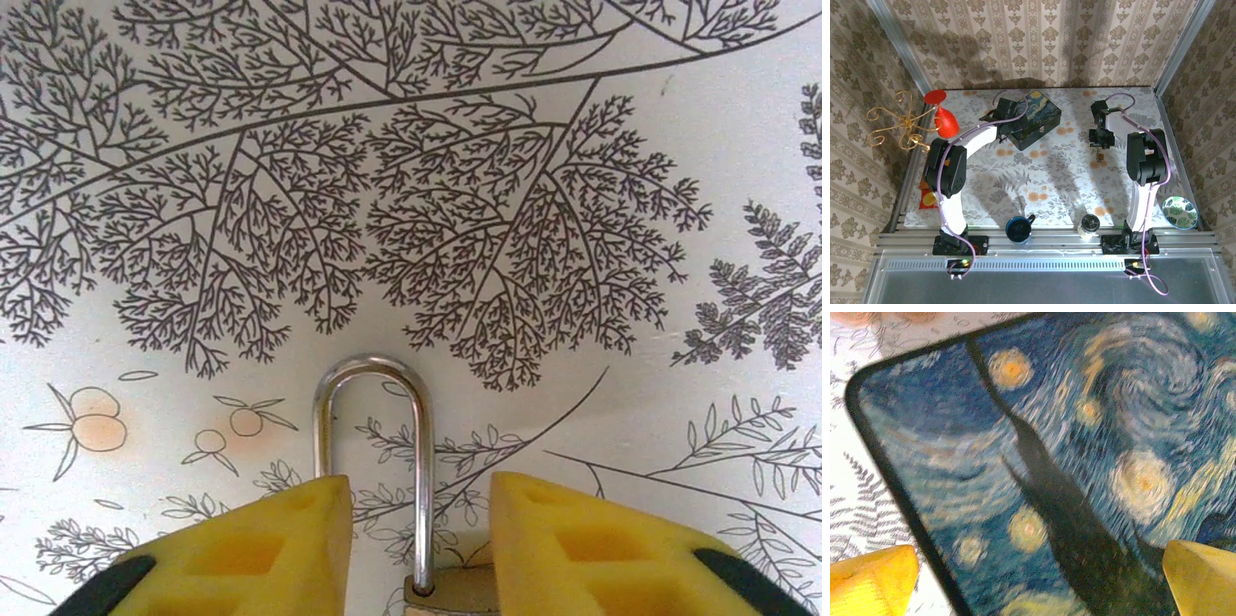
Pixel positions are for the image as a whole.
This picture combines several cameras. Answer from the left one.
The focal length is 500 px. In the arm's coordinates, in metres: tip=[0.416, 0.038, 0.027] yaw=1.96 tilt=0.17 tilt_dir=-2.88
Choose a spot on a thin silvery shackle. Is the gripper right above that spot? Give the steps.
Thin silvery shackle: at (420, 490)
Where the gripper would land: (418, 457)
Gap right in the picture ~ 0.000 m
Gap up in the picture ~ -0.009 m
Picture right, in the arm's axes = (cos(yaw), sin(yaw)) = (cos(1.96), sin(1.96)) = (-0.379, 0.925)
Picture up, in the arm's axes = (-sin(yaw), cos(yaw)) = (-0.925, -0.379)
Move = gap right * picture right + gap up * picture up = 0.000 * (-0.379, 0.925) + (-0.009) * (-0.925, -0.379) = (0.008, 0.003) m
Target = tip + move = (0.416, 0.038) + (0.008, 0.003) = (0.424, 0.041) m
Distance to move = sqrt(0.008**2 + 0.003**2) = 0.009 m
Lined up (within 0.02 m)? 0.009 < 0.02, so yes
